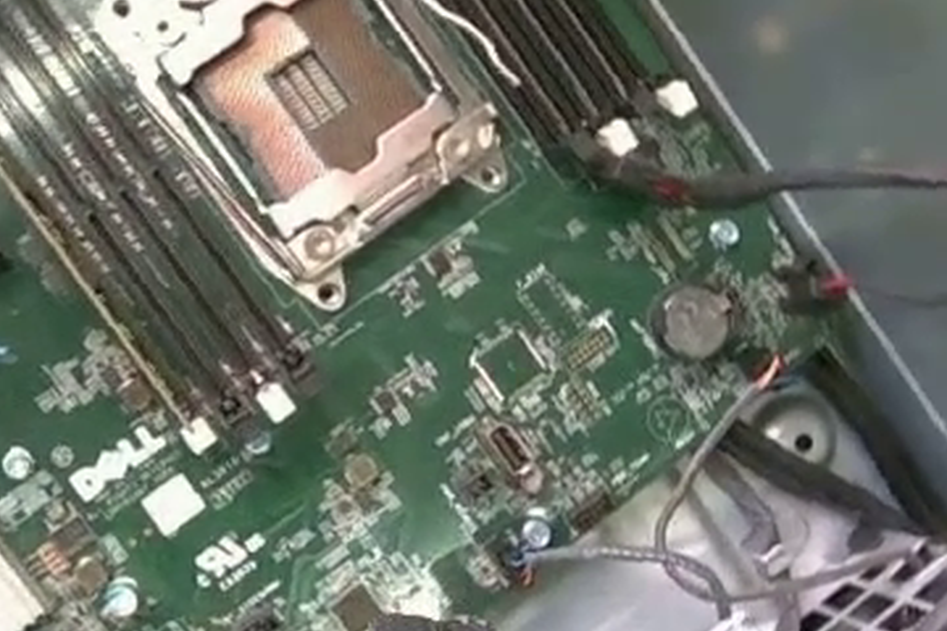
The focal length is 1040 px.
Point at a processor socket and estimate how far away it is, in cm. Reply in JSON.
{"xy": [298, 69], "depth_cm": 28.0}
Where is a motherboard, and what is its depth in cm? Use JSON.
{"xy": [64, 114], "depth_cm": 27.2}
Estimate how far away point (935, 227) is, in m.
0.249
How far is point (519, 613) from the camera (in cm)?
29.9
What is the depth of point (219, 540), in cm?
27.7
